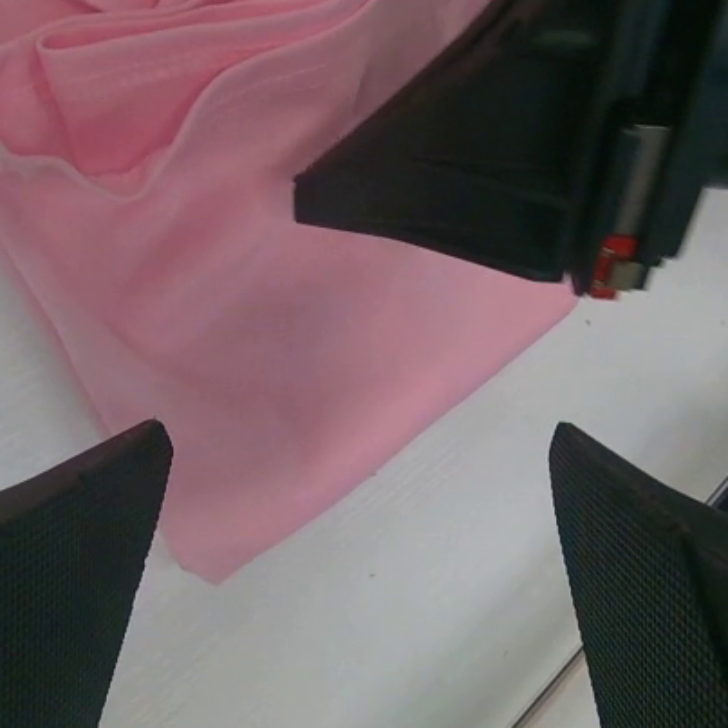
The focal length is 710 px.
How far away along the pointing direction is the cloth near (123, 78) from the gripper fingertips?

Approximately 11.4 cm.

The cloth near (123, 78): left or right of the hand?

Left.

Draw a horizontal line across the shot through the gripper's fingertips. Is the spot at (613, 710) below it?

Yes.

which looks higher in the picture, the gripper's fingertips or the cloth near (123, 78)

The cloth near (123, 78).

